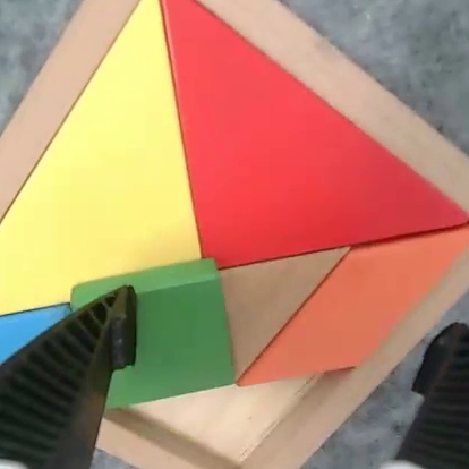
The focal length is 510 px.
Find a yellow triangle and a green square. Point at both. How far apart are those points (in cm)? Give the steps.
Yellow triangle: at (104, 209), depth ≈ 12.5 cm
Green square: at (185, 344), depth ≈ 13.2 cm
Difference across the image ≈ 4.0 cm
Depth difference = 13.2 − 12.5 = 0.7 cm
Straight-line distance = √(difference across the image² + depth difference²) = √(4.0² + 0.7²) = 4.1 cm
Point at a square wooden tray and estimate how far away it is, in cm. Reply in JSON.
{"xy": [232, 438], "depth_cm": 15.7}
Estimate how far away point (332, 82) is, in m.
0.118
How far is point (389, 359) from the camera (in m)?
0.145
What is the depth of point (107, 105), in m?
0.118
